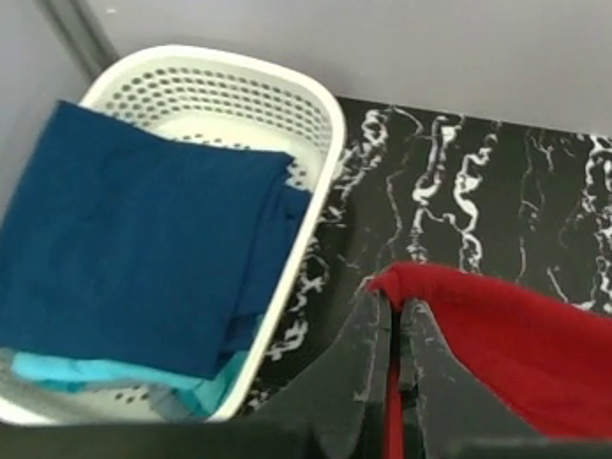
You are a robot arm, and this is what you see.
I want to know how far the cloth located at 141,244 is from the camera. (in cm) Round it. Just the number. 56
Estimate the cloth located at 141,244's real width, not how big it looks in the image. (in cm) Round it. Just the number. 22
